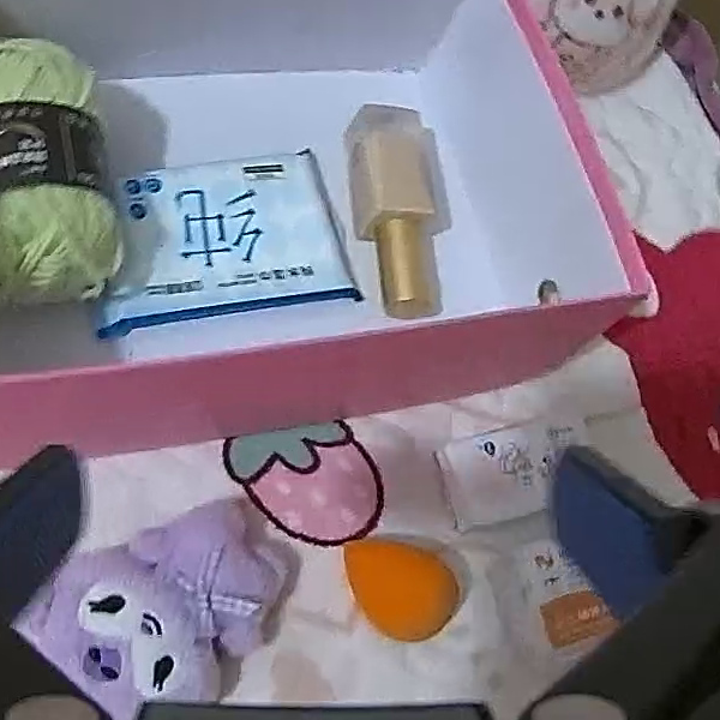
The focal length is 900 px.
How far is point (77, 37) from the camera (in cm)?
42.5
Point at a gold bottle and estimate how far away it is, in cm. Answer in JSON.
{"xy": [397, 205], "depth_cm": 43.7}
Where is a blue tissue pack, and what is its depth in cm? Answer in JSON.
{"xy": [228, 243], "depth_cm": 42.0}
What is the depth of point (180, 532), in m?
0.337
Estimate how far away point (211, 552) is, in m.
0.329
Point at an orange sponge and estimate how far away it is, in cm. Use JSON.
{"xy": [401, 586], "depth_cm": 34.7}
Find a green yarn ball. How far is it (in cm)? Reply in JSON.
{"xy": [28, 179], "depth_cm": 34.2}
